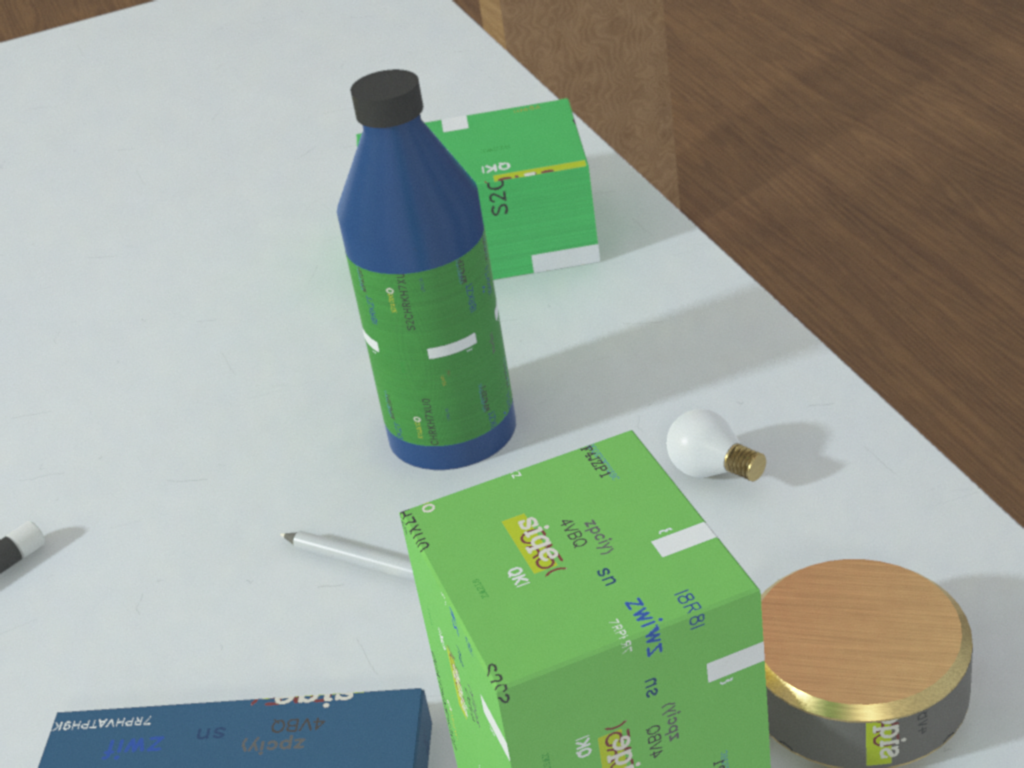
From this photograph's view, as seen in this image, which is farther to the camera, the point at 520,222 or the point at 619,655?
the point at 520,222

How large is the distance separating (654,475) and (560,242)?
481 mm

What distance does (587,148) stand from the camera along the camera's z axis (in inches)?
40.05

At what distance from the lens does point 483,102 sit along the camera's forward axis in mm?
1091

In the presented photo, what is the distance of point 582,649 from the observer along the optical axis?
37.6 centimetres

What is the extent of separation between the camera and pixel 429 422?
754 mm

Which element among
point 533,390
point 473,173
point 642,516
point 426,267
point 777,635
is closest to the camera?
point 642,516

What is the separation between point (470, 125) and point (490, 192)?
0.071 meters

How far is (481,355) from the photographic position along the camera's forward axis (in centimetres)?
74.3

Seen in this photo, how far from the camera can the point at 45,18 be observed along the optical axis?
3.058 m

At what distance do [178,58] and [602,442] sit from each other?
2.872ft

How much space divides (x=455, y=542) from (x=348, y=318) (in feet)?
1.613

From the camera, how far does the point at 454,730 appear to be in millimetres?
465

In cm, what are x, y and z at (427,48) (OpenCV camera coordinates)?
(-6.2, -24.7, 117.7)

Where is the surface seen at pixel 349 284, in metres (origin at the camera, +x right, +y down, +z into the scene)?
(-0.094, -0.057, 0.922)

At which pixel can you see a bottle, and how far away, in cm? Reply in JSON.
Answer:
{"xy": [423, 284], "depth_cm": 70.9}

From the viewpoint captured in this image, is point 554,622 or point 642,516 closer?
point 554,622

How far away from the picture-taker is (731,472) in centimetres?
72.3
